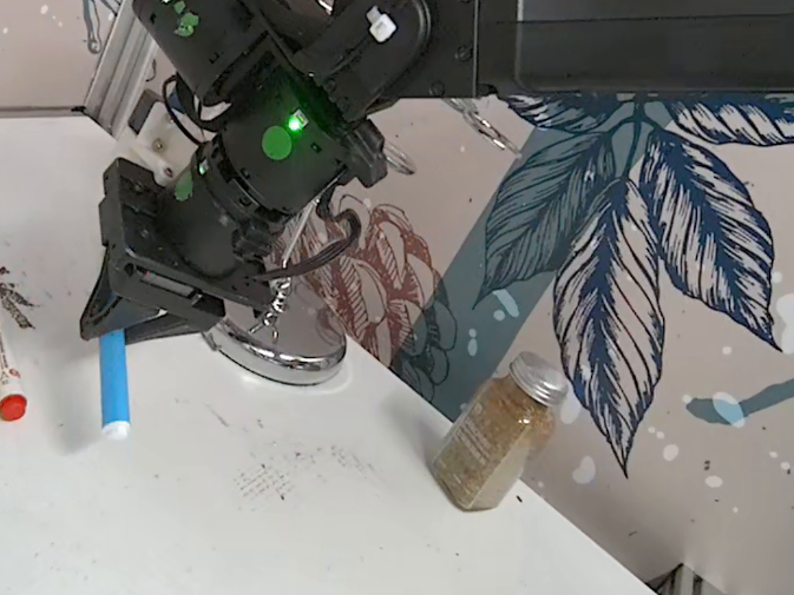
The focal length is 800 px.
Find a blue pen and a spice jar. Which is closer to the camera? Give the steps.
Blue pen: pixel (112, 342), depth ≈ 46.9 cm
Spice jar: pixel (505, 425), depth ≈ 58.3 cm
Compare the depths: 46.9 < 58.3
Closer: blue pen
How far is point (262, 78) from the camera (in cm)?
37.9
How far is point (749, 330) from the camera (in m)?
0.64
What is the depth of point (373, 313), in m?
0.81
